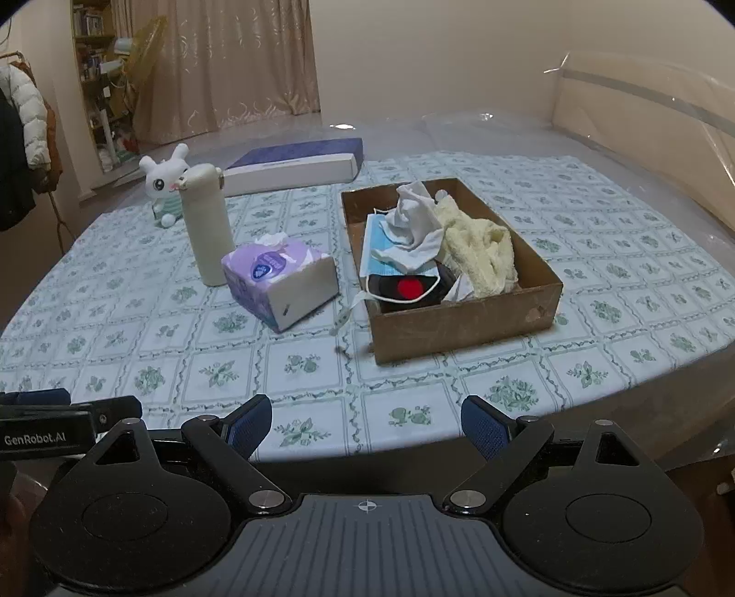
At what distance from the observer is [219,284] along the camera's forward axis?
50.0 centimetres

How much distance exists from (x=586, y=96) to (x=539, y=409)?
64.74 inches

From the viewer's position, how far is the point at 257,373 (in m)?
0.359

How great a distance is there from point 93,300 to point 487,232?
689 millimetres

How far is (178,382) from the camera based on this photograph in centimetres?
35.4

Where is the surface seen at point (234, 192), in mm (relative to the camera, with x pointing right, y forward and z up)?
(-333, 785, 316)

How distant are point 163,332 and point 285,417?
244 millimetres

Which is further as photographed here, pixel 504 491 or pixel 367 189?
pixel 367 189

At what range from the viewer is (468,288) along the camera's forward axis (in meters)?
0.359

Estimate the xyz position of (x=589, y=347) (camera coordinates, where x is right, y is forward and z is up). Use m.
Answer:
(0.261, 0.339, -0.035)

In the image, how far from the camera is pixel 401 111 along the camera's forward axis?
1.399 meters

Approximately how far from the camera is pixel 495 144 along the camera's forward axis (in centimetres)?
98.7

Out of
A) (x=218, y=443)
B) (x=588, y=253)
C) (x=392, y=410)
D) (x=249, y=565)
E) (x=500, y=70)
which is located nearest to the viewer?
(x=249, y=565)

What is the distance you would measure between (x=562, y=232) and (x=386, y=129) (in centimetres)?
93.0

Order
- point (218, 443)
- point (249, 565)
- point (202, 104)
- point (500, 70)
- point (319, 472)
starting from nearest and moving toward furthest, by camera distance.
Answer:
point (249, 565) < point (218, 443) < point (319, 472) < point (500, 70) < point (202, 104)

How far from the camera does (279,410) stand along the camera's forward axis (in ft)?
1.057

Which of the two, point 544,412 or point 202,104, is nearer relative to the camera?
point 544,412

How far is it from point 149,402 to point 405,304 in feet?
1.032

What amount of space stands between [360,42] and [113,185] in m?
1.462

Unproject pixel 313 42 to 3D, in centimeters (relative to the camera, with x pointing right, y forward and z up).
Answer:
(-22.8, 114.6, 121.0)

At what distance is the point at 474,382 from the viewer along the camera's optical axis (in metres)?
0.324

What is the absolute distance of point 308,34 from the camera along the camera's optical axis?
5.095ft

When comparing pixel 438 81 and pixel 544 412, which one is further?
pixel 438 81
